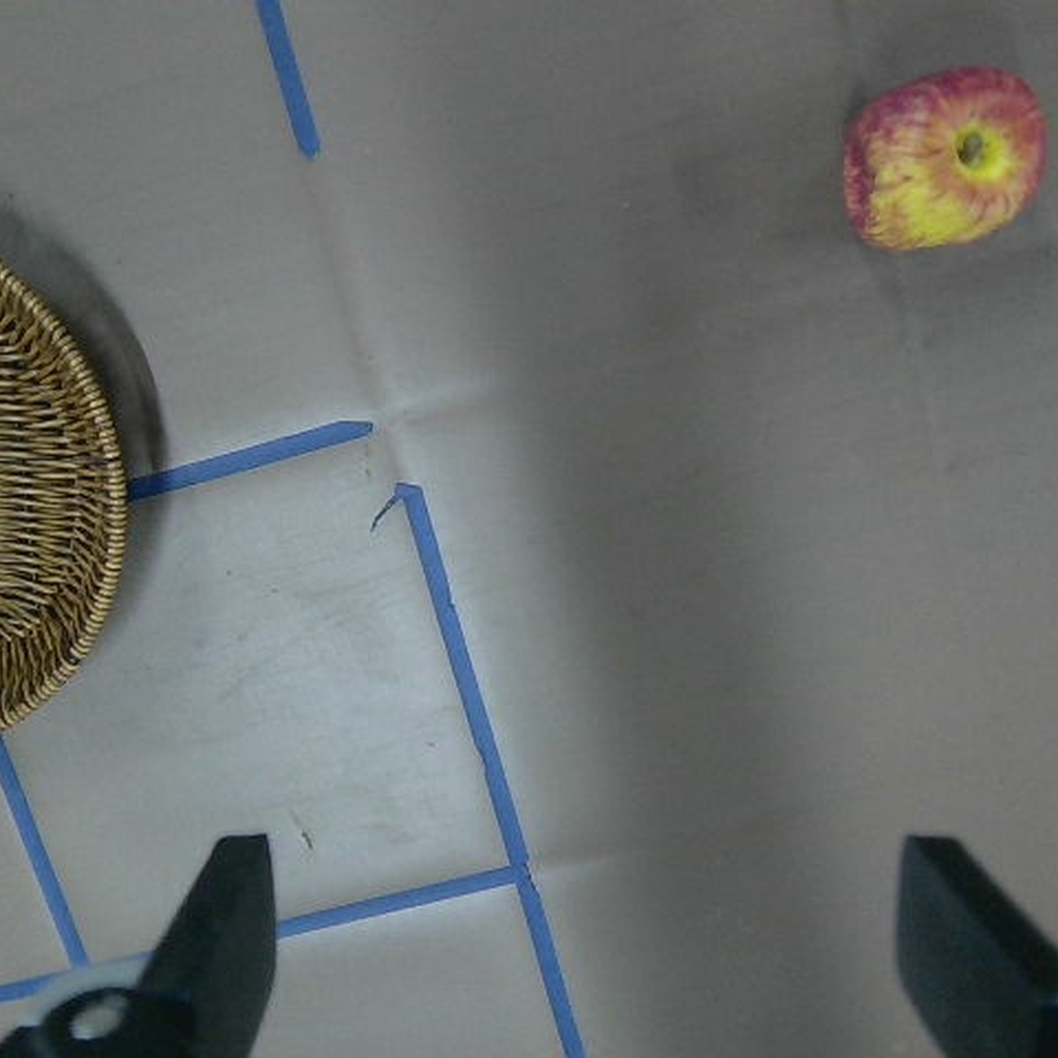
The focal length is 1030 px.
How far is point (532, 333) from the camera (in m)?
0.47
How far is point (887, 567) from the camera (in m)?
0.49
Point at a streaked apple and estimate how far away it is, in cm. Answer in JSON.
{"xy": [946, 153], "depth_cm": 39.1}
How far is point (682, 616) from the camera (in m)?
0.50
